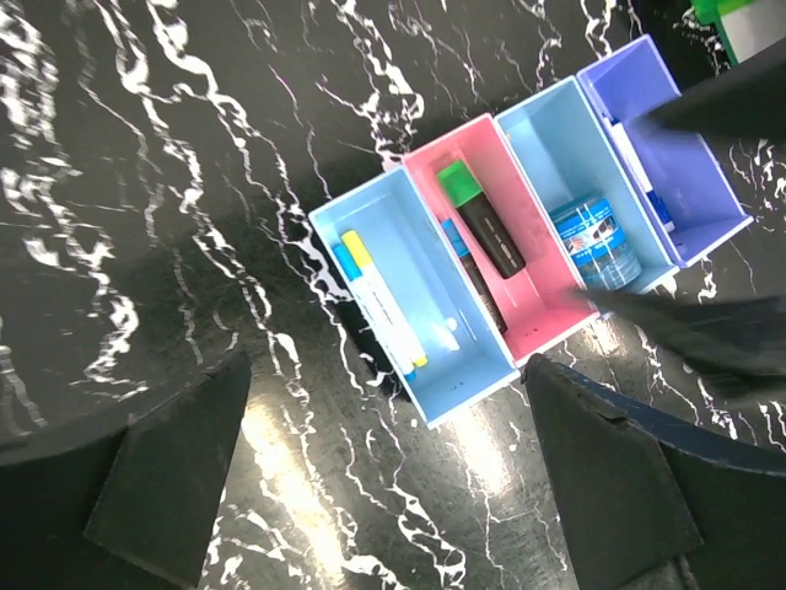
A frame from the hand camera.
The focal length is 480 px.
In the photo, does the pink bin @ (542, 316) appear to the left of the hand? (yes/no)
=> No
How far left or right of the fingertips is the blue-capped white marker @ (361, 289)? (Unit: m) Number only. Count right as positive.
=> -0.025
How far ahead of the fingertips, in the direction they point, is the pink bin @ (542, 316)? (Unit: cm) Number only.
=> 17.2
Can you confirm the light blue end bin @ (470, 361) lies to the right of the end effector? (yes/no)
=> Yes
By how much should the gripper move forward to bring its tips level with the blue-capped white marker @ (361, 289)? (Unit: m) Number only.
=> 0.171
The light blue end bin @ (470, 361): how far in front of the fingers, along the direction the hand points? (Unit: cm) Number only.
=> 14.0
